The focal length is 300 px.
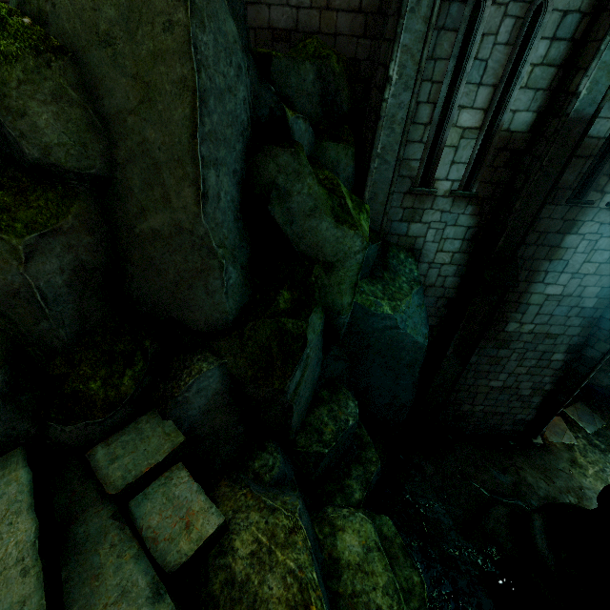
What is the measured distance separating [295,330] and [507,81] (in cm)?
599

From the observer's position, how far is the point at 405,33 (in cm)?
459

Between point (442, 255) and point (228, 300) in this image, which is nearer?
point (228, 300)

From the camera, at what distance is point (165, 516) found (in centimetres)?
302

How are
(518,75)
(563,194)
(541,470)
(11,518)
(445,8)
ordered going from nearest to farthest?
(11,518)
(445,8)
(518,75)
(563,194)
(541,470)

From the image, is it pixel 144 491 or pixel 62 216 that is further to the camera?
pixel 144 491

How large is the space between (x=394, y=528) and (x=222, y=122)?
21.1 ft

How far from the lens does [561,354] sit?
9312 millimetres

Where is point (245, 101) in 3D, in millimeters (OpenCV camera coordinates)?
(-698, -2385, 3574)

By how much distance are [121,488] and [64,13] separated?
4.45m

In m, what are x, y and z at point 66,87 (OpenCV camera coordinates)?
(-2.17, -1.98, 2.77)

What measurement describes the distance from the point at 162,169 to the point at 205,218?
0.61m

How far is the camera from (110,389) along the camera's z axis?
336 centimetres

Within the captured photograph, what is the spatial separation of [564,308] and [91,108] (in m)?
10.9

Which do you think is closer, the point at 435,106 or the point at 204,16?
the point at 204,16

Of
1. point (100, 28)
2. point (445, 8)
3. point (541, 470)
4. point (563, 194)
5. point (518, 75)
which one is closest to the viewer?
point (100, 28)

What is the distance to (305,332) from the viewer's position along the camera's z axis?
4160 millimetres

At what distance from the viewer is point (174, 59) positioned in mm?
2770

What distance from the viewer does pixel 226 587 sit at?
9.80 ft

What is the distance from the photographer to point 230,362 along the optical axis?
3793 millimetres

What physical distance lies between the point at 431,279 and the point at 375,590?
6.43 metres

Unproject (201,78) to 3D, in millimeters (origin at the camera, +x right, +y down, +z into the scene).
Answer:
(-970, -2122, 2859)

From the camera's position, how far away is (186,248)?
10.9 ft
